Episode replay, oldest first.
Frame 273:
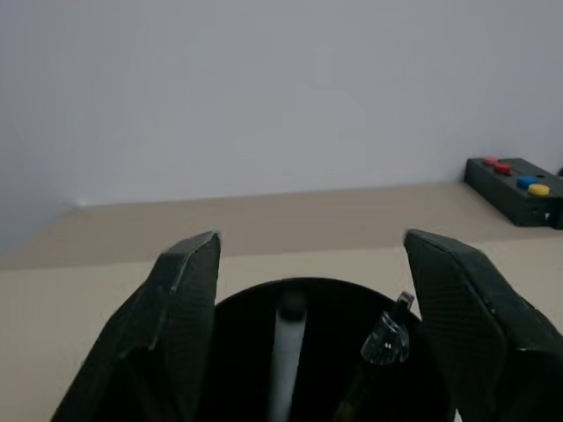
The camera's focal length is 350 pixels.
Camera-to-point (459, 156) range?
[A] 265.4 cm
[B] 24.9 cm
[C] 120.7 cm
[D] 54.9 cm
[D]
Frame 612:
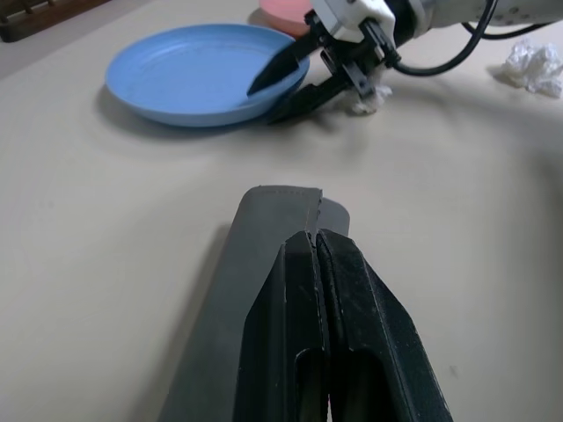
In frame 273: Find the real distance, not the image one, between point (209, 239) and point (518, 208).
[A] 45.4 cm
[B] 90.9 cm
[A]
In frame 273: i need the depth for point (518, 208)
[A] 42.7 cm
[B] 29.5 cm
[A]
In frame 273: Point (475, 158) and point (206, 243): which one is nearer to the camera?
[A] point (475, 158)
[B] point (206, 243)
[B]
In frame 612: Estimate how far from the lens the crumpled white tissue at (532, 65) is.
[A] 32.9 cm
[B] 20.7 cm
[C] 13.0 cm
[A]
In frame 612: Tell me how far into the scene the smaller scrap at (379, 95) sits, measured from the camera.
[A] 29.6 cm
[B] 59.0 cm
[A]
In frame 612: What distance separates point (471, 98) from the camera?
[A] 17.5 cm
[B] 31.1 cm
[B]
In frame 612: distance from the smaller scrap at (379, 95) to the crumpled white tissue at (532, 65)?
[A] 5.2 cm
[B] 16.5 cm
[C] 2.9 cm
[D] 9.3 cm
[B]
